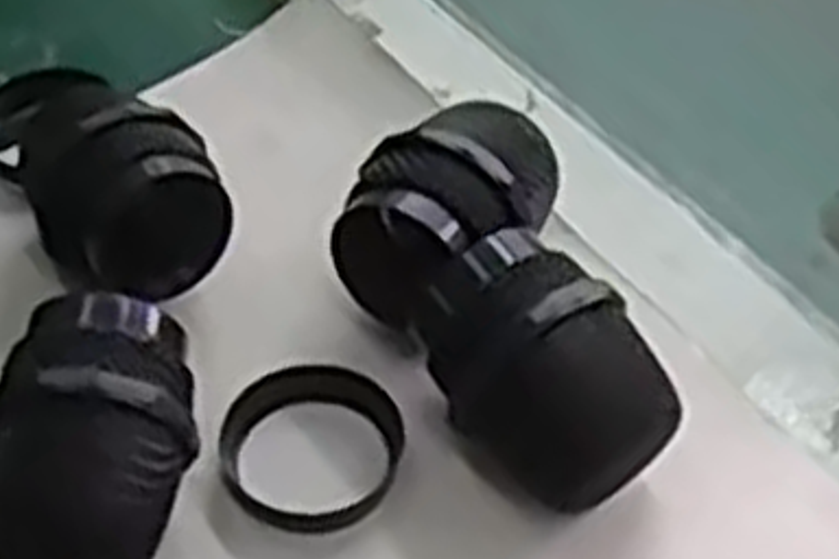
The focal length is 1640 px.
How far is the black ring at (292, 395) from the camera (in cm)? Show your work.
Edges: (218, 446), (405, 446)
Physical span ≈ 4.6 cm
Apparent span = 405 - 218 = 187 px
Distance from the camera = focal length × physical span / apparent span = 1640 × 4.6 / 187 = 40.3 cm
